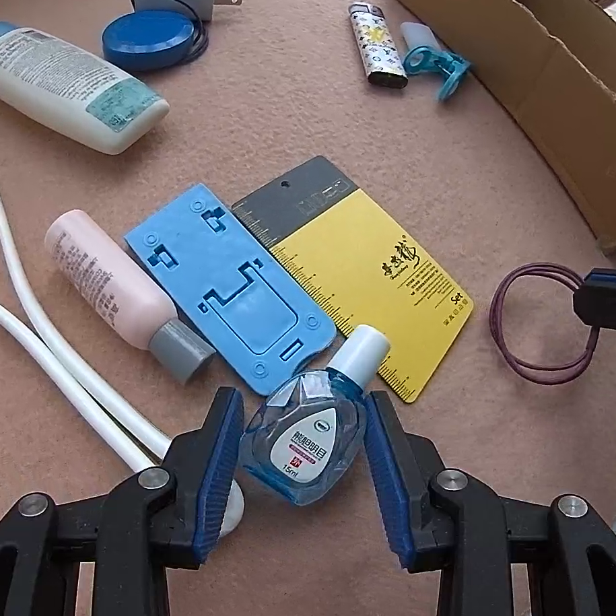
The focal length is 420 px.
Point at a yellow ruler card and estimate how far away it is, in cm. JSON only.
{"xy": [368, 283], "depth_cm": 15.3}
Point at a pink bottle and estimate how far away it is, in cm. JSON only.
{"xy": [112, 289], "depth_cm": 11.9}
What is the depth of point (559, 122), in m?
0.182
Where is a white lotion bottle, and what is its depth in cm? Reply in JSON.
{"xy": [65, 87], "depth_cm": 13.9}
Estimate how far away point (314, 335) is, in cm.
13.9
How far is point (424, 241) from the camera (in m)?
0.167
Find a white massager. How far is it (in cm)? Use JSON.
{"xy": [11, 248], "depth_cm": 12.6}
